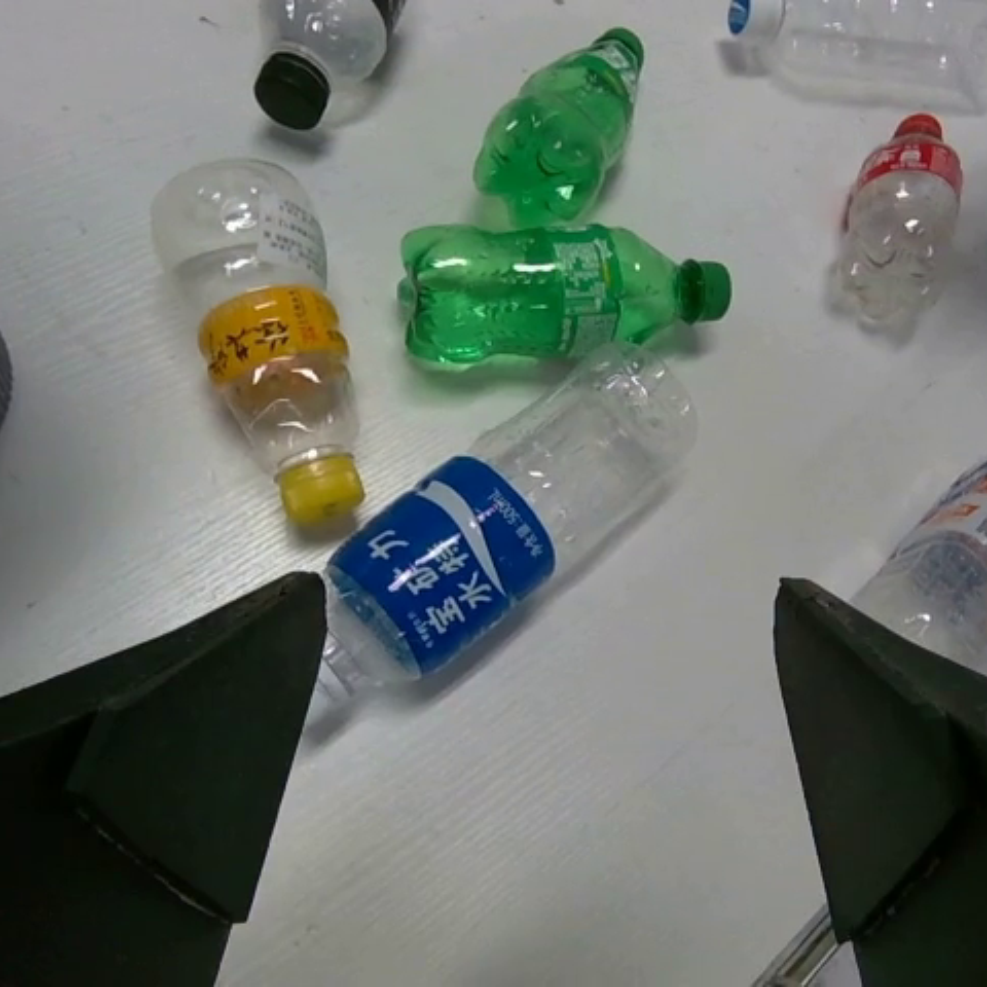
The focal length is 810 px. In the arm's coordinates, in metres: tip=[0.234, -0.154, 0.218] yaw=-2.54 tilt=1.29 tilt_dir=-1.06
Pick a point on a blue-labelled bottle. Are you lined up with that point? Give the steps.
Blue-labelled bottle: at (519, 508)
Where the gripper would land, going straight down: (413, 726)
Gap right in the image ≈ 0.027 m
Gap up in the image ≈ 0.074 m
Image right, in the arm's axes = (cos(yaw), sin(yaw)) = (cos(-2.54), sin(-2.54)) = (-0.824, -0.566)
Image up, in the arm's axes = (-sin(yaw), cos(yaw)) = (0.566, -0.824)
Move = gap right × image right + gap up × image up = 0.027 × (-0.824, -0.566) + 0.074 × (0.566, -0.824) = (0.020, -0.076) m
Target = tip + move = (0.234, -0.154) + (0.020, -0.076) = (0.254, -0.230) m
Length of the move = √(0.020² + (-0.076)²) = 0.079 m
Lined up (within 0.02 m)? 0.079 ≥ 0.02, so no
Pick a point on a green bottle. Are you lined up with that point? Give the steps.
Green bottle: at (529, 293)
Where the gripper would land, going straight down: (413, 726)
Gap right in the image ≈ 0.029 m
Gap up in the image ≈ 0.179 m
Image right, in the arm's axes = (cos(yaw), sin(yaw)) = (cos(-2.54), sin(-2.54)) = (-0.824, -0.566)
Image up, in the arm's axes = (-sin(yaw), cos(yaw)) = (0.566, -0.824)
Move = gap right × image right + gap up × image up = 0.029 × (-0.824, -0.566) + 0.179 × (0.566, -0.824) = (0.077, -0.164) m
Target = tip + move = (0.234, -0.154) + (0.077, -0.164) = (0.311, -0.318) m
Length of the move = √(0.077² + (-0.164)²) = 0.181 m
Lined up (within 0.02 m)? 0.181 ≥ 0.02, so no
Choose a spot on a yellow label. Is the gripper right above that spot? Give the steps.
Yellow label: at (258, 327)
Where the gripper would land, going straight down: (413, 726)
Gap right in the image ≈ -0.078 m
Gap up in the image ≈ 0.139 m
Image right, in the arm's axes = (cos(yaw), sin(yaw)) = (cos(-2.54), sin(-2.54)) = (-0.824, -0.566)
Image up, in the arm's axes = (-sin(yaw), cos(yaw)) = (0.566, -0.824)
Move = gap right × image right + gap up × image up = -0.078 × (-0.824, -0.566) + 0.139 × (0.566, -0.824) = (0.143, -0.070) m
Target = tip + move = (0.234, -0.154) + (0.143, -0.070) = (0.377, -0.224) m
Length of the move = √(0.143² + (-0.070)²) = 0.159 m
Lined up (within 0.02 m)? 0.159 ≥ 0.02, so no
